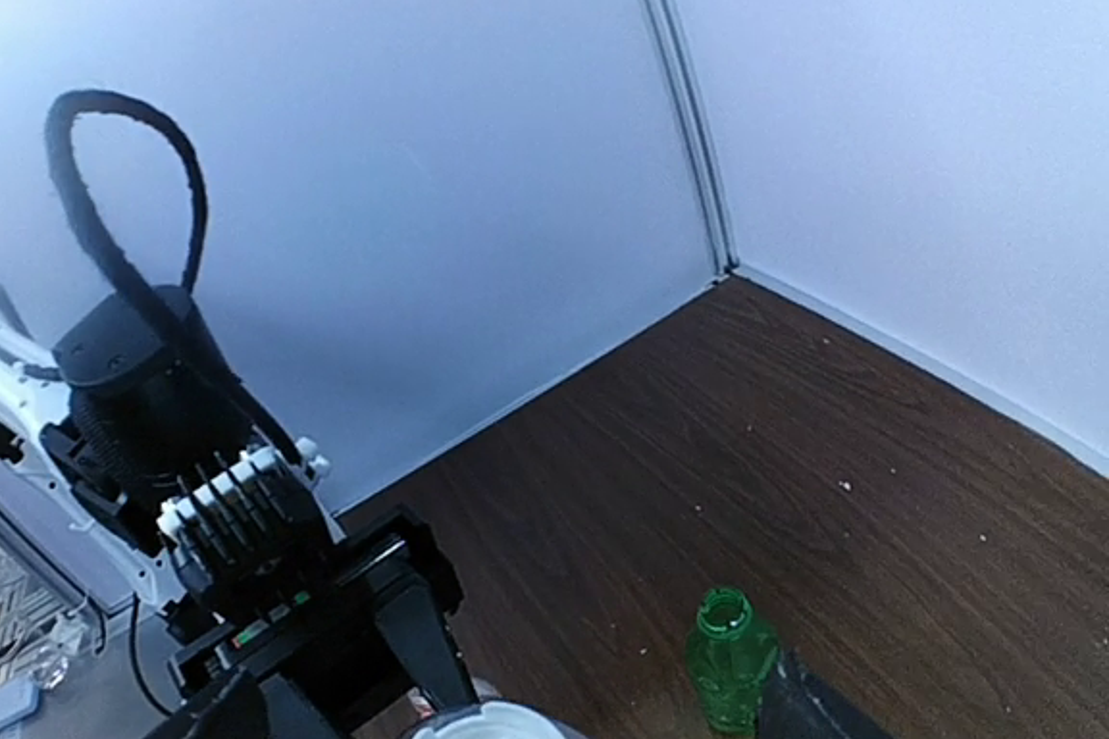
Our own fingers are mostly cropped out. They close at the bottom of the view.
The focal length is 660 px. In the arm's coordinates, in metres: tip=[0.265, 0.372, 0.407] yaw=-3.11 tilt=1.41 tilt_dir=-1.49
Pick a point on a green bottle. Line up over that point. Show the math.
Green bottle: at (734, 643)
Where the gripper would land: (530, 732)
Offset right in the image ≈ 0.047 m
Offset up in the image ≈ 0.144 m
Image right, in the arm's axes = (cos(yaw), sin(yaw)) = (cos(-3.11), sin(-3.11)) = (-1.000, -0.032)
Image up, in the arm's axes = (-sin(yaw), cos(yaw)) = (0.032, -1.000)
Move = offset right × image right + offset up × image up = 0.047 × (-1.000, -0.032) + 0.144 × (0.032, -1.000) = (-0.042, -0.146) m
New position = tip + move = (0.265, 0.372) + (-0.042, -0.146) = (0.223, 0.226) m
Length of the move = √((-0.042)² + (-0.146)²) = 0.152 m
Lined up already (within 0.02 m)? 0.152 ≥ 0.02, so no
